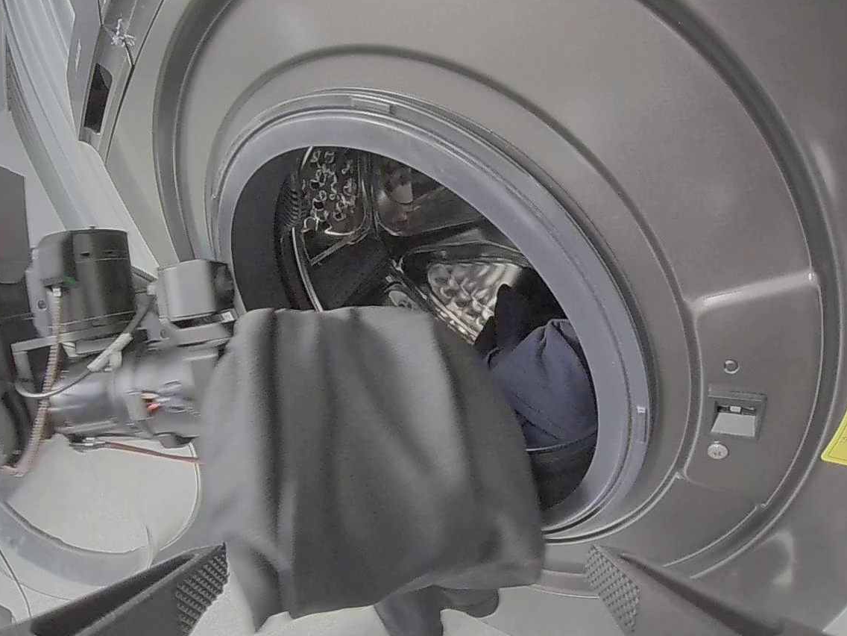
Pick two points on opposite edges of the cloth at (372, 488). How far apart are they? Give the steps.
True size ≈ 12.8 cm
Edges: (368, 306), (375, 603)
Size in pixels = √((375 − 368)² + (603 − 306)²) = 297 px
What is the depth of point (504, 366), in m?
0.376
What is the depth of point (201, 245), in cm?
31.0
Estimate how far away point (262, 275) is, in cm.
31.8
